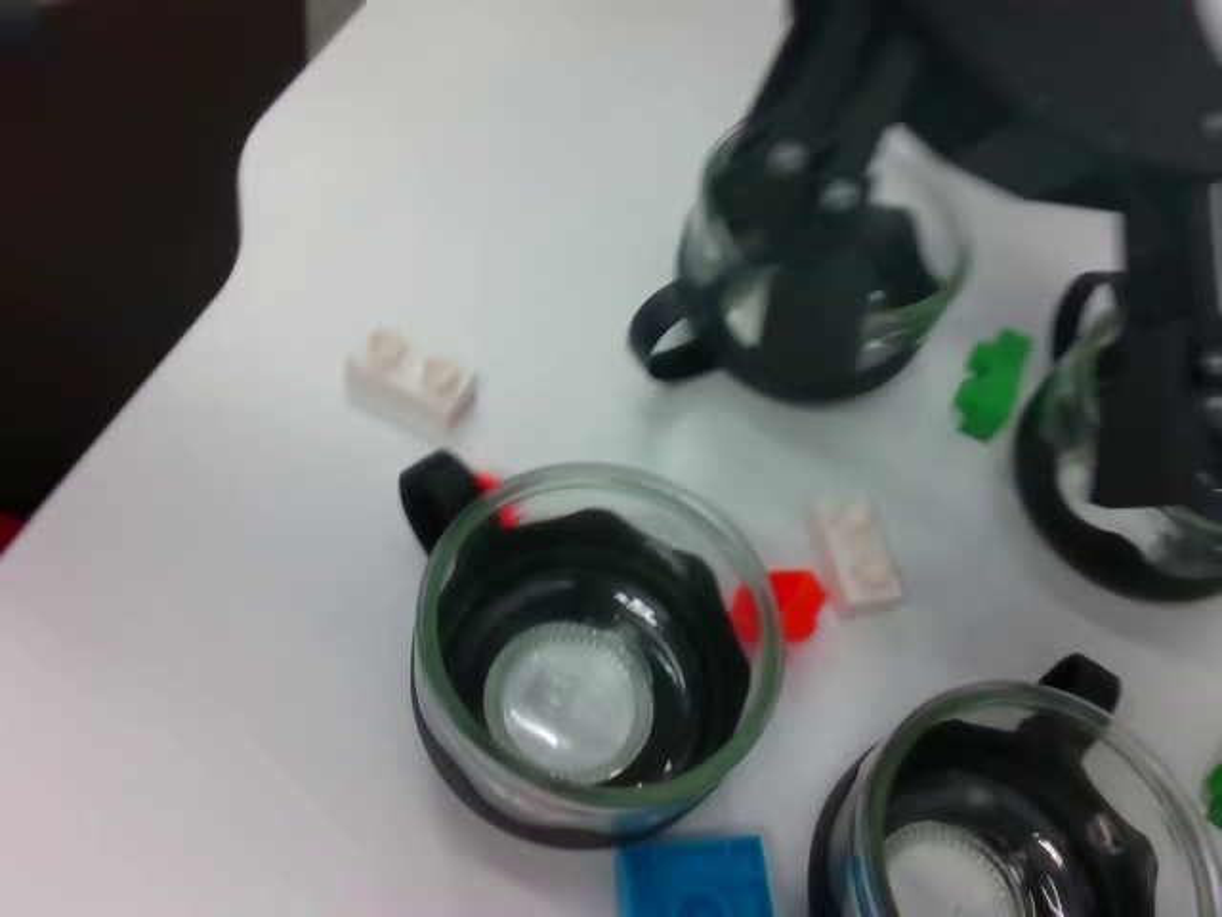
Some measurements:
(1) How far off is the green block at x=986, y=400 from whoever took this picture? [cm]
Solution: 32.8
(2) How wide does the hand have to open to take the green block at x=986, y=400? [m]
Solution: 0.014
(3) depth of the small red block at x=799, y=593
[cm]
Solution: 28.3
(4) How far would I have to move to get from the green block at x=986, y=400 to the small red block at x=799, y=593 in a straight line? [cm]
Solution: 8.9
